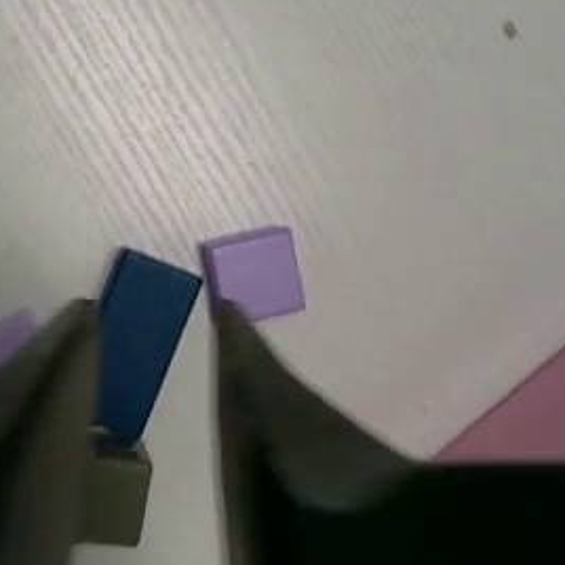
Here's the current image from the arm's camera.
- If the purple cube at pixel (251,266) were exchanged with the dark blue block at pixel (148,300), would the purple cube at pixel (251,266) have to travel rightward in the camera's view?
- No.
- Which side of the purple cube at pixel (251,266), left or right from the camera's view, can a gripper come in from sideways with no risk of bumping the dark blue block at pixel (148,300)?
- Right.
